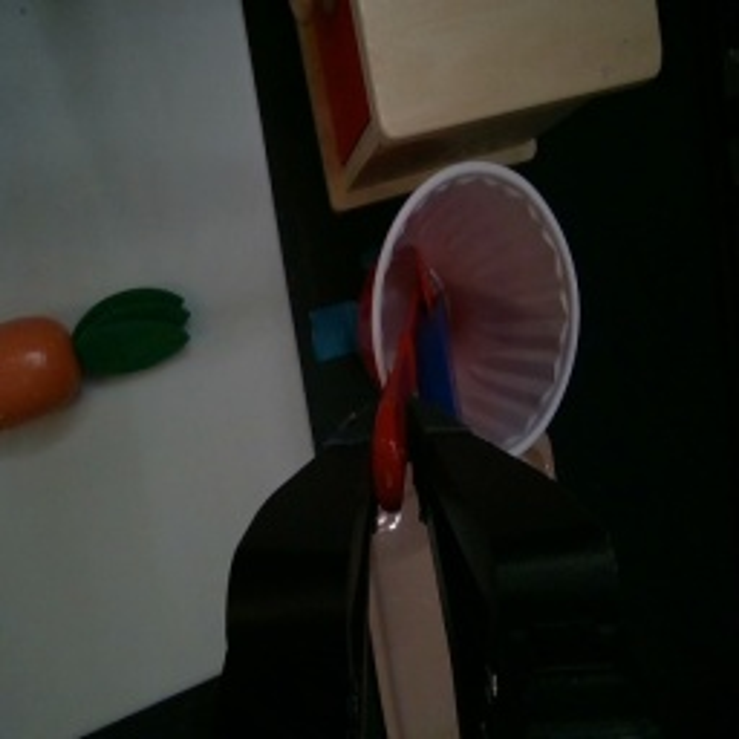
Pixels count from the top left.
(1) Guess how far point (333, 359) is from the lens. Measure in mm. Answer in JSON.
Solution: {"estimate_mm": 289}
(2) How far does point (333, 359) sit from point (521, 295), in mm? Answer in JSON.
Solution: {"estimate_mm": 117}
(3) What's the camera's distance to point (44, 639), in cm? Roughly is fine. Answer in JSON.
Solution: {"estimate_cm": 24}
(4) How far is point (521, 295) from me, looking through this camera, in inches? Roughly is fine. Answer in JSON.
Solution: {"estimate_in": 10}
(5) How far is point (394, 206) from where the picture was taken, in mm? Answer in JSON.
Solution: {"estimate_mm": 298}
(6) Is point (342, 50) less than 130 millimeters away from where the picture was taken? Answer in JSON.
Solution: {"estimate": false}
